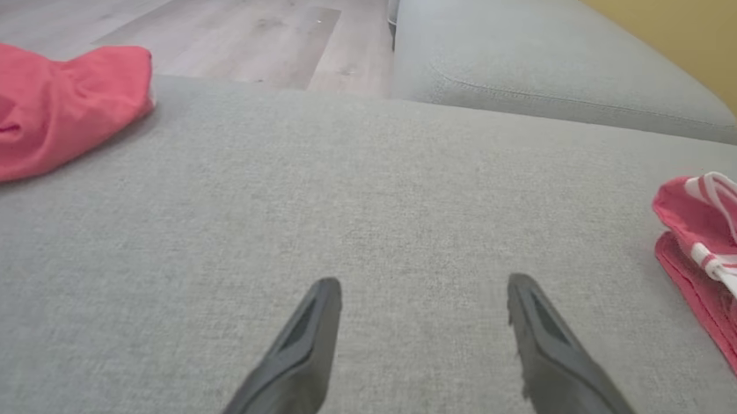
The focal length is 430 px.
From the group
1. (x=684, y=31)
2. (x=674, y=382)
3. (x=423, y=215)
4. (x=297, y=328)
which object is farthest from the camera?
(x=684, y=31)

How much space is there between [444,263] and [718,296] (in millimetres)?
151

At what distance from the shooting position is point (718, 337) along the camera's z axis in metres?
0.193

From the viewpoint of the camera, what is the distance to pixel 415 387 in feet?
0.571

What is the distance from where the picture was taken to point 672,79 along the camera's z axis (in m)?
0.715

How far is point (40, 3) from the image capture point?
189.2 cm

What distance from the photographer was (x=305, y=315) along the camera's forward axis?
3.58 inches

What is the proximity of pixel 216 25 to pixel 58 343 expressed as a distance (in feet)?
6.338

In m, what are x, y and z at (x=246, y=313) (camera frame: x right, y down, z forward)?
(-0.055, 0.049, 0.200)

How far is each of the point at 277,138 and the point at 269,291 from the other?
0.156 metres

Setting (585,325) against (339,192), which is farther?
(339,192)

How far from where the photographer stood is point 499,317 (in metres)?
0.202

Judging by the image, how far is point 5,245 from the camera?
0.759 feet

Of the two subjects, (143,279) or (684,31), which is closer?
(143,279)

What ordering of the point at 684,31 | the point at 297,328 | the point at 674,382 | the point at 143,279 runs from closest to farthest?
the point at 297,328
the point at 674,382
the point at 143,279
the point at 684,31

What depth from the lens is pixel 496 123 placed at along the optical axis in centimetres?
40.4

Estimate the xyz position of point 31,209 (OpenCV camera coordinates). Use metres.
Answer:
(-0.185, 0.002, 0.255)

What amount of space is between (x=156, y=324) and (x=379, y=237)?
0.380ft

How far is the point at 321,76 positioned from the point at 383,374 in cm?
145.2

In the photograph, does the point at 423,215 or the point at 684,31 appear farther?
the point at 684,31

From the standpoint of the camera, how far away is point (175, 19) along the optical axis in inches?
74.45

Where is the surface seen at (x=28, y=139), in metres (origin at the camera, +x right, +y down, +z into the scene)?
(-0.198, -0.039, 0.274)

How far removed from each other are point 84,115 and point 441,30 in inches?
25.18
